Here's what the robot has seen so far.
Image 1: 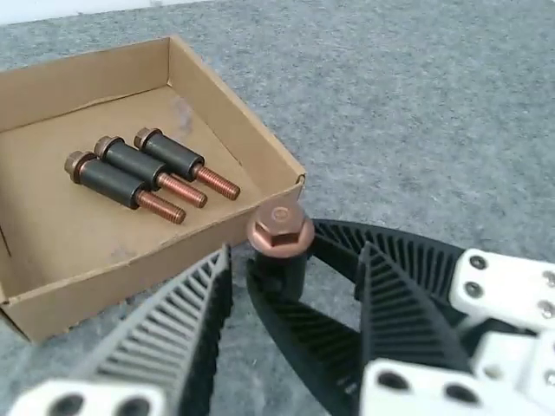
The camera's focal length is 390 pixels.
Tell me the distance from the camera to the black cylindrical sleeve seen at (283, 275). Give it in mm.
The depth is 127 mm.

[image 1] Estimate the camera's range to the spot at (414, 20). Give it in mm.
It's about 446 mm away.

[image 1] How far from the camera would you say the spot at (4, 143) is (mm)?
Depth: 256 mm.

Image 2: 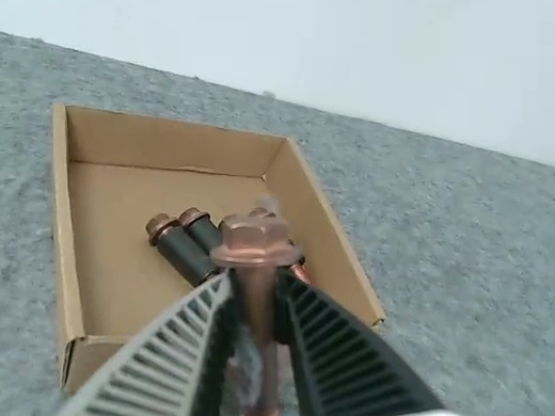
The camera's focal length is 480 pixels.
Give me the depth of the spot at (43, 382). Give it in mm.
206 mm, roughly.

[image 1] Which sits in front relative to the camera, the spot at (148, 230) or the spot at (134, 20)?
The spot at (148, 230) is nearer the lens.

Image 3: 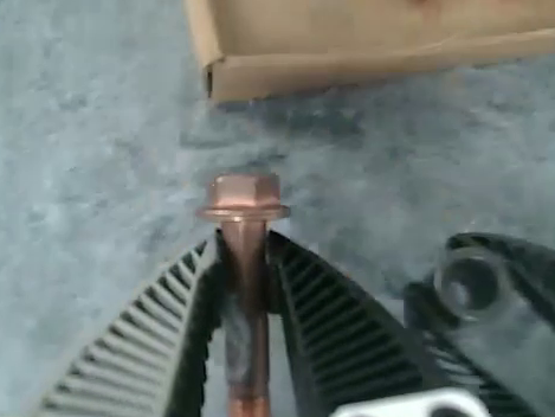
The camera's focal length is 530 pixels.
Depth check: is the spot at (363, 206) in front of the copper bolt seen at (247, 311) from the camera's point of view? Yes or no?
no

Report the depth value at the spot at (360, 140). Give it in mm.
195 mm, roughly.

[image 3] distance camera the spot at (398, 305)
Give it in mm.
190 mm.

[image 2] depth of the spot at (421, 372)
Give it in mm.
Looks like 290 mm.

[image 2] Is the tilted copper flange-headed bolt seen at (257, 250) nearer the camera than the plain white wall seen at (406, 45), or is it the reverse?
That would be the tilted copper flange-headed bolt.

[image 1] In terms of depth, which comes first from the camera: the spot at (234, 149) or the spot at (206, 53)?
Looks like the spot at (234, 149).

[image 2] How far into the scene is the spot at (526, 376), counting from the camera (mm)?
Roughly 324 mm from the viewpoint.

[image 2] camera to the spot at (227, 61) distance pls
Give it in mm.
Roughly 453 mm from the viewpoint.

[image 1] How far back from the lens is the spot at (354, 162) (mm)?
292 mm from the camera.

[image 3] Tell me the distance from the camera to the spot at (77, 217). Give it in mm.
The spot at (77, 217) sits about 179 mm away.

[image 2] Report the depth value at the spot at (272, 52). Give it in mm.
The spot at (272, 52) sits about 457 mm away.

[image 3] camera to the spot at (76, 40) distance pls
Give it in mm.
The camera is 192 mm from the spot at (76, 40).

